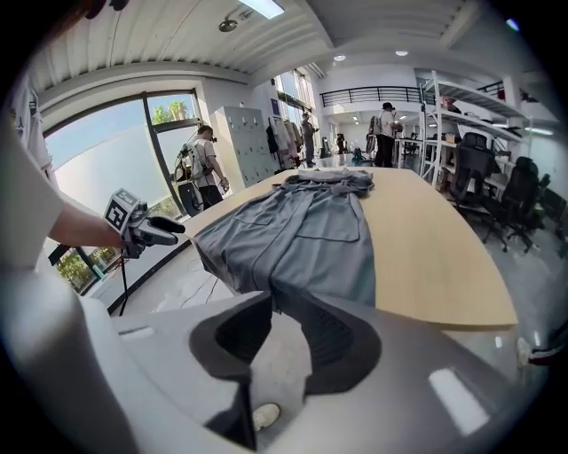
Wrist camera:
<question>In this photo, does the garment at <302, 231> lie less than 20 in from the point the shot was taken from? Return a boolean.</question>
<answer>True</answer>
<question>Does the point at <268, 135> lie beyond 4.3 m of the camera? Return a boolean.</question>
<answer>False</answer>
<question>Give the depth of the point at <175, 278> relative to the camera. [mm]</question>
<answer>1332 mm</answer>
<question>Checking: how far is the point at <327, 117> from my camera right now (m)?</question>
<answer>5.890 m</answer>
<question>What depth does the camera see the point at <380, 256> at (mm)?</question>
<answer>204 mm</answer>
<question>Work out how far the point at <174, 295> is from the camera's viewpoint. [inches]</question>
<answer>44.2 in</answer>
